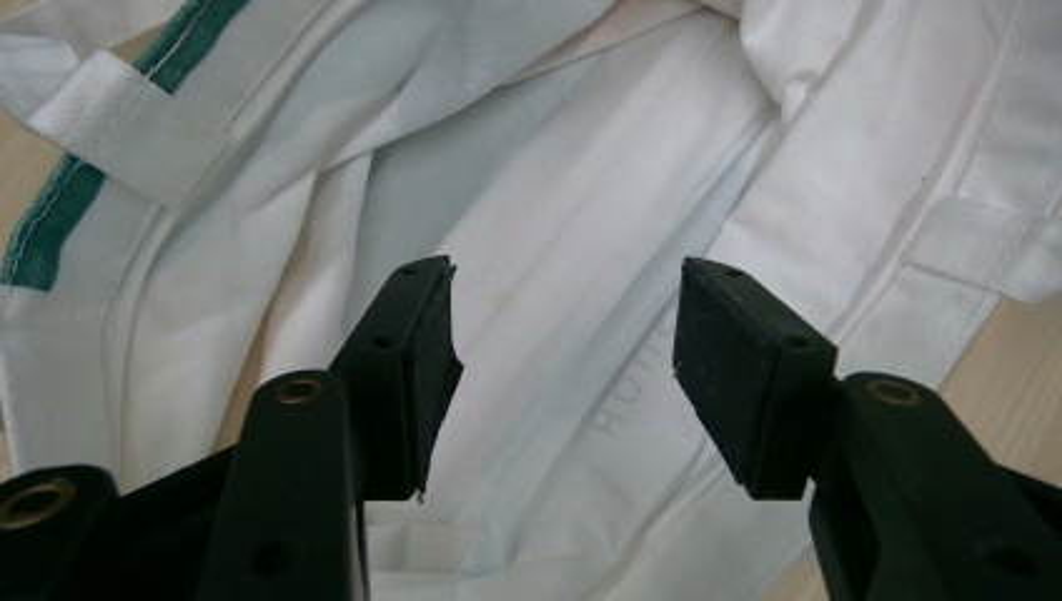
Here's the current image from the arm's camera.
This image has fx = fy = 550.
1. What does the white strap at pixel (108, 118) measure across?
0.02 m
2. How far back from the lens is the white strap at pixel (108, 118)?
0.12 m
